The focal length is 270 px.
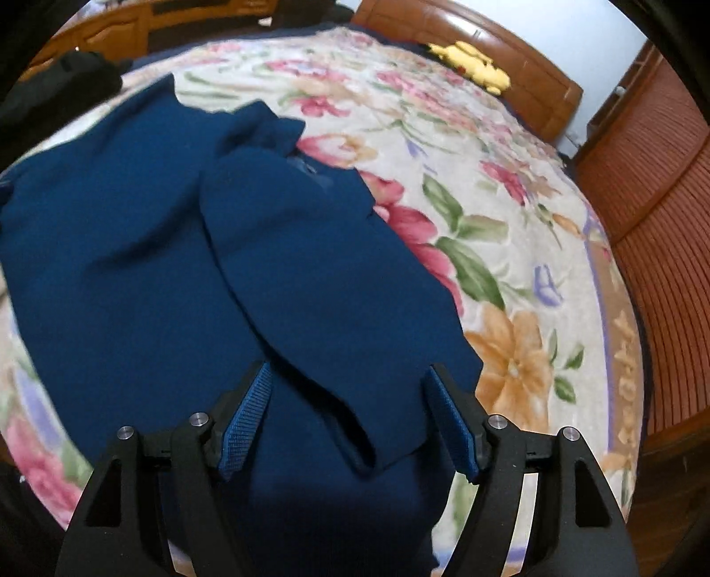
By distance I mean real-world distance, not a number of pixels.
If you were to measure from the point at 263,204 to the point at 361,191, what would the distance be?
11.0 cm

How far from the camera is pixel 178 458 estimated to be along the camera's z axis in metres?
0.05

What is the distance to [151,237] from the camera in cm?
13.6

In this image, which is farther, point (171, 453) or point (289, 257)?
point (289, 257)

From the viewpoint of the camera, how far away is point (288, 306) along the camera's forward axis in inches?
5.51

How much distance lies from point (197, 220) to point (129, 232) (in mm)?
49

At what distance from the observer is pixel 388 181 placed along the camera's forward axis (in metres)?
0.32

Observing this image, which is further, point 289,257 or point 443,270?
point 443,270

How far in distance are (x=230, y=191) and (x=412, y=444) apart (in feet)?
0.62

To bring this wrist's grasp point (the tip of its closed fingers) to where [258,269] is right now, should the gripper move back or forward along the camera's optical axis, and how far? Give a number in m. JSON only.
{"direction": "forward", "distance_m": 0.020}

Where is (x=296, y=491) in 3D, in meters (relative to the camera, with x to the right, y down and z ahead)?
(-0.022, 0.087, 0.097)

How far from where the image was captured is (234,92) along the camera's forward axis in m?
0.34

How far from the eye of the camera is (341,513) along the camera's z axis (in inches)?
3.76

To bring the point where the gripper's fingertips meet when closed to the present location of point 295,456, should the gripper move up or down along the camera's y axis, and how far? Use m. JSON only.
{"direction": "down", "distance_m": 0.036}

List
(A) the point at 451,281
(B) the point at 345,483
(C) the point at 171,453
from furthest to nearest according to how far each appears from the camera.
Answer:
1. (A) the point at 451,281
2. (B) the point at 345,483
3. (C) the point at 171,453

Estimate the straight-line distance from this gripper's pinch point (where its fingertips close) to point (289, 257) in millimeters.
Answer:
72

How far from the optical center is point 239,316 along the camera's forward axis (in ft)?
0.46

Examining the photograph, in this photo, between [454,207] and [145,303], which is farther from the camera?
[454,207]

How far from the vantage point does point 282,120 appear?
0.847ft

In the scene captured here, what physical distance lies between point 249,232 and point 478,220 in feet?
0.98

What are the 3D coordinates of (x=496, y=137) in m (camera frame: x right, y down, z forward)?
(0.473, -0.493, 0.660)

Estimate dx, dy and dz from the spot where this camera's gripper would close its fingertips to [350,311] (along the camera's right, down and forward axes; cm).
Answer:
(0.1, -2.8, 1.5)

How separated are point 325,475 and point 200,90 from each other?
54.5 cm

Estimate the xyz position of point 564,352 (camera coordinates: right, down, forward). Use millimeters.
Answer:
(281, 74, 265)

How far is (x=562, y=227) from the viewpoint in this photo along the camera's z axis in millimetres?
432

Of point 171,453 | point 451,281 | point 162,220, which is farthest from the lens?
point 451,281

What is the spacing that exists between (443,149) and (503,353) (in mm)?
378
